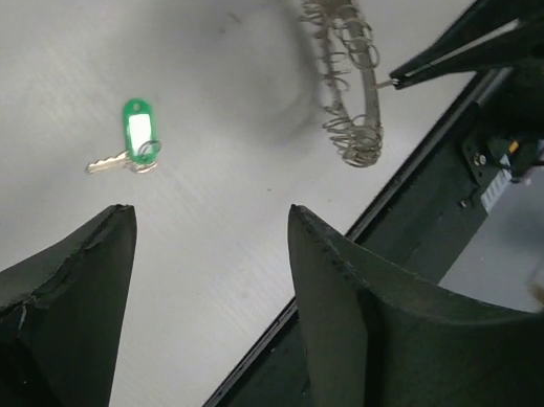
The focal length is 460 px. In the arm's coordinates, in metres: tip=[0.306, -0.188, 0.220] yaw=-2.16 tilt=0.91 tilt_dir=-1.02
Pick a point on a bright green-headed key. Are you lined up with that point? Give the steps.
Bright green-headed key: pixel (142, 142)
Going straight down, the gripper lands at: (81, 166)
Offset right in the image ≈ 0.044 m
Offset up in the image ≈ 0.016 m
Image right, in the arm's axes = (cos(yaw), sin(yaw)) = (cos(-2.16), sin(-2.16)) = (-0.556, -0.831)
Image up, in the arm's axes = (-sin(yaw), cos(yaw)) = (0.831, -0.556)
Move = offset right × image right + offset up × image up = 0.044 × (-0.556, -0.831) + 0.016 × (0.831, -0.556) = (-0.011, -0.045) m
Goal = tip + move = (0.306, -0.188) + (-0.011, -0.045) = (0.295, -0.233) m
Length of the move = √((-0.011)² + (-0.045)²) = 0.046 m
Lined up (within 0.02 m)? 0.046 ≥ 0.02, so no
